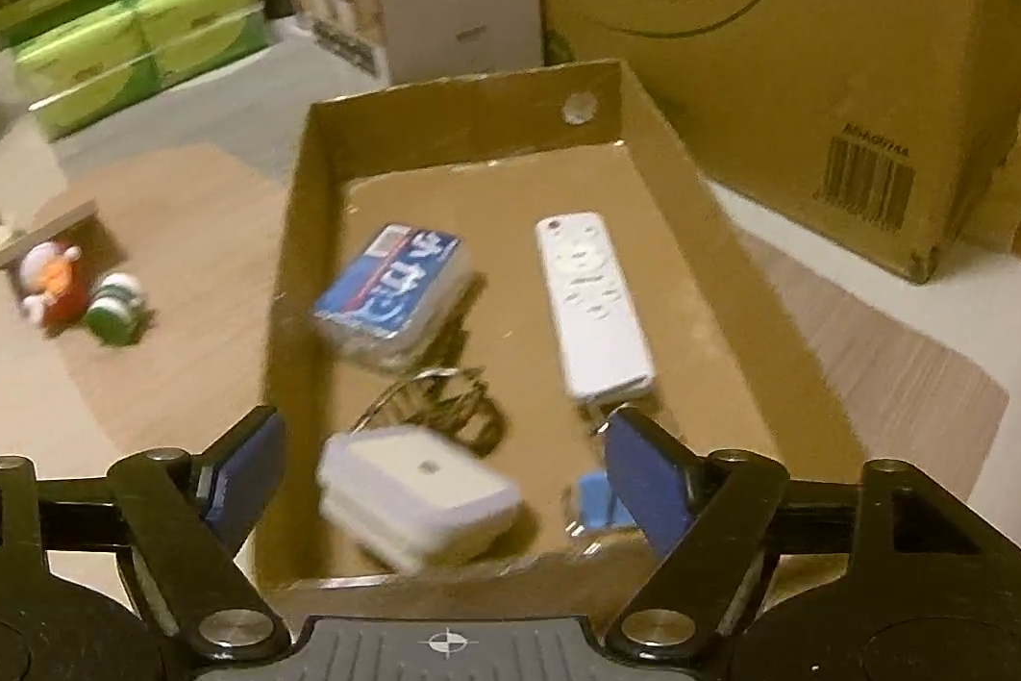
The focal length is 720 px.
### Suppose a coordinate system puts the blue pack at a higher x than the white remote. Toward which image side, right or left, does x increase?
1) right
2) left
2

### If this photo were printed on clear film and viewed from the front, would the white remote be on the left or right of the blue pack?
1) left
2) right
2

